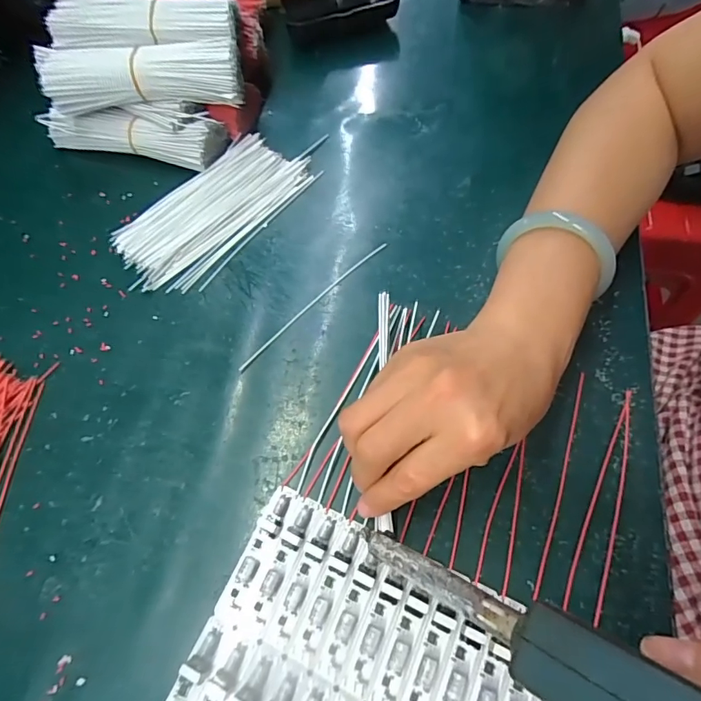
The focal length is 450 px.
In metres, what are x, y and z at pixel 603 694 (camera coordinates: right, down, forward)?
(0.074, 0.101, 0.133)

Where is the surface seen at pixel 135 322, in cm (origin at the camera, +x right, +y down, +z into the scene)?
(-15.6, -2.0, 32.8)

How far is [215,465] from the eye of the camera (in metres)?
0.279

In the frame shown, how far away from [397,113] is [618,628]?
39.7 cm

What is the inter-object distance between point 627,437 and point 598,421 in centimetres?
1.8

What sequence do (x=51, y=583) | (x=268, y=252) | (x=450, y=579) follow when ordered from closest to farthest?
1. (x=450, y=579)
2. (x=51, y=583)
3. (x=268, y=252)

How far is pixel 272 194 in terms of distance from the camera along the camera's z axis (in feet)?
1.215

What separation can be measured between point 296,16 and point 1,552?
49.0 cm

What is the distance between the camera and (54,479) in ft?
0.920

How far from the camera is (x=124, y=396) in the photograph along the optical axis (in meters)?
0.303

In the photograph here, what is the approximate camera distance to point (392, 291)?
0.325 meters

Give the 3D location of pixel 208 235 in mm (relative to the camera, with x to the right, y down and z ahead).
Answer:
(-111, -90, 354)

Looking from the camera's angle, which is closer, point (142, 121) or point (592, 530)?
point (592, 530)

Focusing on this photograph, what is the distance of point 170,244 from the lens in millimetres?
348

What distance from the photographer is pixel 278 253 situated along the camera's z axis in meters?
0.347

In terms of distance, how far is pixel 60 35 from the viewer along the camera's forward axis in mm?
368

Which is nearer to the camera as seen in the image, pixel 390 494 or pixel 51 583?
pixel 390 494

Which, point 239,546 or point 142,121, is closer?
point 239,546

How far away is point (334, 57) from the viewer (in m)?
0.440

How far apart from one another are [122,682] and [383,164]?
0.383 meters

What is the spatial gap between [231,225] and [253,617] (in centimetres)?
27.2

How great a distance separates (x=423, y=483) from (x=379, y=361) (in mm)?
96

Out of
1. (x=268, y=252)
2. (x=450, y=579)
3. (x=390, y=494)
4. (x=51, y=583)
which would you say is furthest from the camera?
(x=268, y=252)
